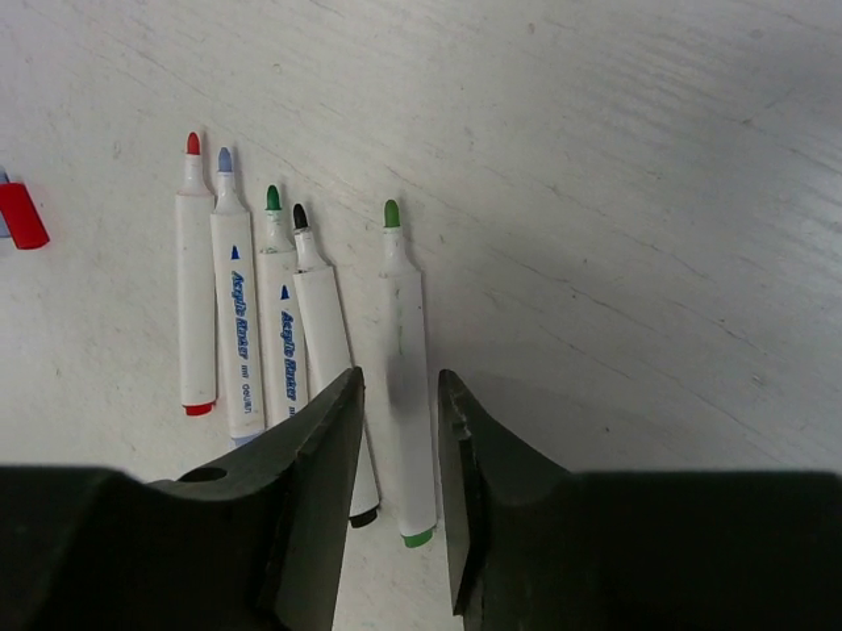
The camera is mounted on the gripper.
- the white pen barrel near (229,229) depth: 17.1 centimeters
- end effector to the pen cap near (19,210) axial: 11.1 centimeters
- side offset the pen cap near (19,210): left 18.5 centimeters
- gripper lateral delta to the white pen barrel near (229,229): left 5.8 centimeters
